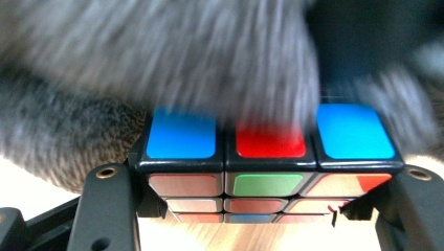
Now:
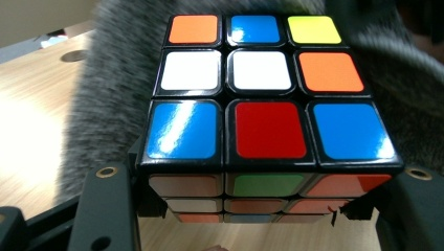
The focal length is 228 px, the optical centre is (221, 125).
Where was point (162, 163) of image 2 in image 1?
moved
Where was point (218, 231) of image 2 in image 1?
hidden
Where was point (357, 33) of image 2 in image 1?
moved
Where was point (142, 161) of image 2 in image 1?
on the gripper
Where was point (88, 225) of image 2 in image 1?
on the gripper
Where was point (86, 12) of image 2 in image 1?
out of view
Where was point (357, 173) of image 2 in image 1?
on the gripper
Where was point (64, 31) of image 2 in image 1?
out of view
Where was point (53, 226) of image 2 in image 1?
on the gripper
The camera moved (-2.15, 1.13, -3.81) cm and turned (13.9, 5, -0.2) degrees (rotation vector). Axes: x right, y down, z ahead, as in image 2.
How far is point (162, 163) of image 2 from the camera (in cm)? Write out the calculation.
Match in image 1: it moved, so can't triangulate
Depth: about 5.7 cm
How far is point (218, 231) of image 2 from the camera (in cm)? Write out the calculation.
Match in image 1: hidden, so can't triangulate
Depth: about 16.8 cm
